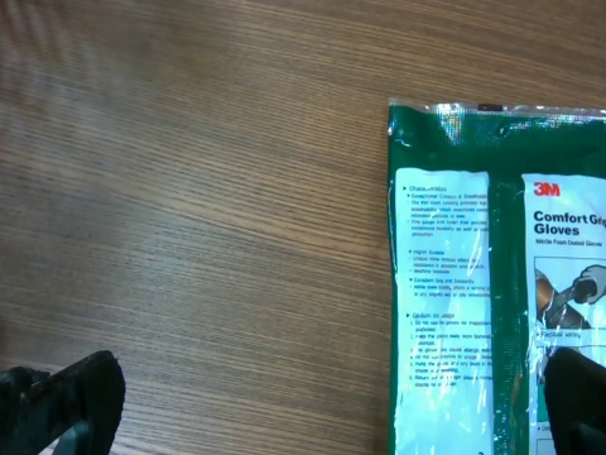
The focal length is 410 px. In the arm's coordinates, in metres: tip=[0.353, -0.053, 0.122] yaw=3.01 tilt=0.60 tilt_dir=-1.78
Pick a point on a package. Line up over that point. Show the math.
Package: at (503, 188)
Where the gripper would land: (321, 324)
Offset right in the picture ~ 0.101 m
Offset up in the picture ~ 0.076 m
Picture right, in the arm's axes = (cos(yaw), sin(yaw)) = (cos(3.01), sin(3.01)) = (-0.991, 0.131)
Picture up, in the arm's axes = (-sin(yaw), cos(yaw)) = (-0.131, -0.991)
Move = offset right * picture right + offset up * picture up = 0.101 * (-0.991, 0.131) + 0.076 * (-0.131, -0.991) = (-0.110, -0.062) m
Goal = tip + move = (0.353, -0.053) + (-0.110, -0.062) = (0.243, -0.115) m
Length of the move = sqrt((-0.110)**2 + (-0.062)**2) = 0.126 m
Already lined up (within 0.02 m)? 0.126 >= 0.02, so no
